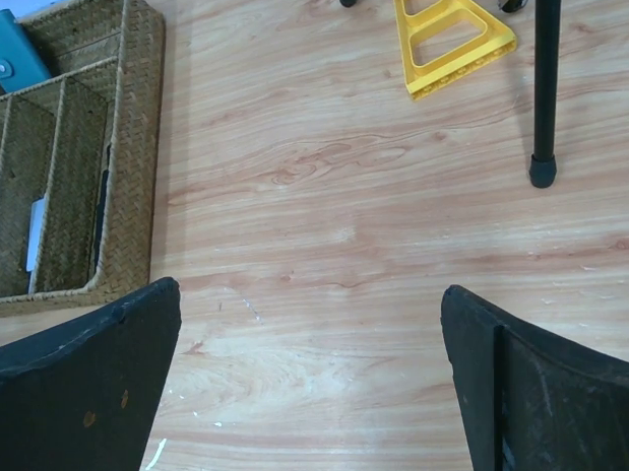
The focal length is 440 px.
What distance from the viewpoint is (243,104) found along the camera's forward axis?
0.463m

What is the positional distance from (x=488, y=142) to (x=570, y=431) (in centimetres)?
32.3

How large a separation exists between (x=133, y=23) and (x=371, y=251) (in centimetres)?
36.9

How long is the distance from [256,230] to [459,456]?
9.97 inches

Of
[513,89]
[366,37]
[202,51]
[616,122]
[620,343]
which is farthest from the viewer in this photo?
[202,51]

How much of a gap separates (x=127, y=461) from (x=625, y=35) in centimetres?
42.6

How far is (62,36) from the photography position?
22.35 inches

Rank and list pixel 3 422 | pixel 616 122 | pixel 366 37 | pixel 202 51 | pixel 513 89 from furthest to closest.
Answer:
1. pixel 202 51
2. pixel 366 37
3. pixel 513 89
4. pixel 616 122
5. pixel 3 422

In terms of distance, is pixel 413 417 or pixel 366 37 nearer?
pixel 413 417

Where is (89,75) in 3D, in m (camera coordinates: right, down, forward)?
(-0.249, -0.177, 0.487)

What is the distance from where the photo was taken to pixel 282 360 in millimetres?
376

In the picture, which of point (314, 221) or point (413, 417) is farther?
point (314, 221)

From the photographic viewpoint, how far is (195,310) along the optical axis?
0.423 m

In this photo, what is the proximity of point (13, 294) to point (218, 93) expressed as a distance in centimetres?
31.6

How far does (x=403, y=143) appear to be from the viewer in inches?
15.04

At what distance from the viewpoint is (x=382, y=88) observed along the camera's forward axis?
0.404 m

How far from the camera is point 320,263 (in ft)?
1.264

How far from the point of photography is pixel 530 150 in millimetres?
340

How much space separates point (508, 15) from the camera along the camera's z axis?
37.3cm

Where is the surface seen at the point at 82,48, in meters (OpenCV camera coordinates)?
(-0.308, -0.249, 0.584)

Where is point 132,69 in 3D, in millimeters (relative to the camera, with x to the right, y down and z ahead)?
(-195, -178, 472)

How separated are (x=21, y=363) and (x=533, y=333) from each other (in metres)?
0.104

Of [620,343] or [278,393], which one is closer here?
[620,343]
